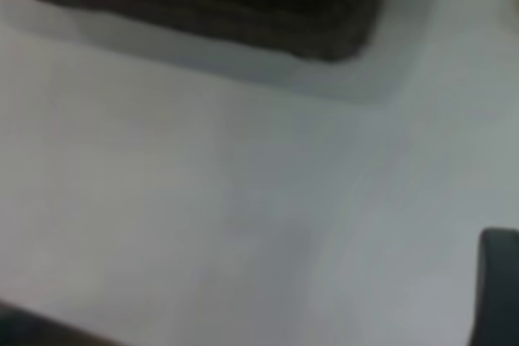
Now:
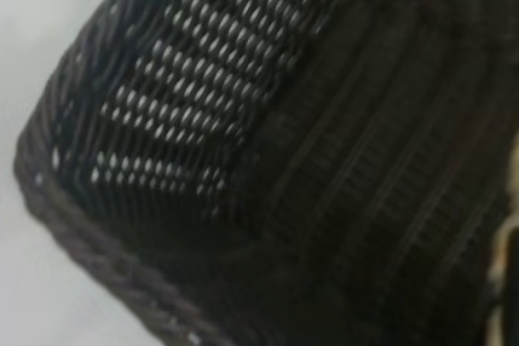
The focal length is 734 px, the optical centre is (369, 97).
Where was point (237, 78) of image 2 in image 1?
out of view
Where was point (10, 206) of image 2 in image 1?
out of view
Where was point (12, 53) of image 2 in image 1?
out of view
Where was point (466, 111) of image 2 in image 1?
out of view
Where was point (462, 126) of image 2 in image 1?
out of view
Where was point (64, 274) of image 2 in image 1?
out of view
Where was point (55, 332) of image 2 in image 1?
out of view
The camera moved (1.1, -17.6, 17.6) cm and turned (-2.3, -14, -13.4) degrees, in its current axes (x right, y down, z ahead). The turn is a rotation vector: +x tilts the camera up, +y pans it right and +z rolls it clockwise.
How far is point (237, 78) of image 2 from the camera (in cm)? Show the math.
Same point in image 1: out of view, so can't triangulate
Depth: about 36.3 cm
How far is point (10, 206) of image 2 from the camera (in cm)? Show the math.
Same point in image 1: out of view, so can't triangulate
Depth: about 43.1 cm
